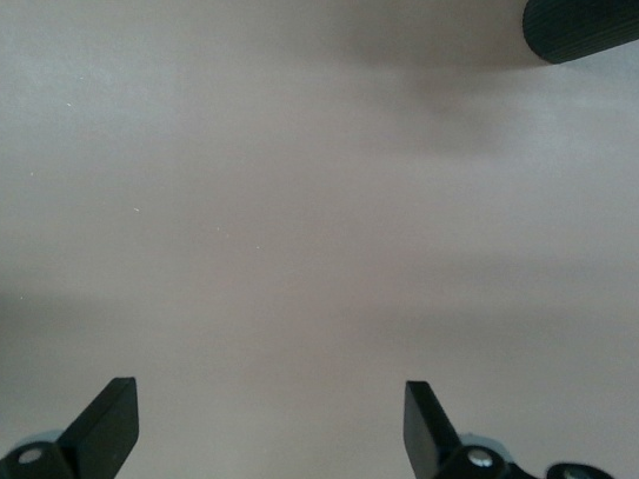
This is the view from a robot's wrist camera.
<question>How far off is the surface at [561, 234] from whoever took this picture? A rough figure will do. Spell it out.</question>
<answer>Five hundred eighty-four millimetres</answer>
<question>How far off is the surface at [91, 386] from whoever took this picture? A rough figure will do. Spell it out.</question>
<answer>Five hundred ninety-two millimetres</answer>
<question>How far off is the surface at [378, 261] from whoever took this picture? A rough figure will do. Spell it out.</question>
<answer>Five hundred seventy-eight millimetres</answer>
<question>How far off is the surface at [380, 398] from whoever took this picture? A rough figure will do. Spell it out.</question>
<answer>Six hundred seventeen millimetres</answer>
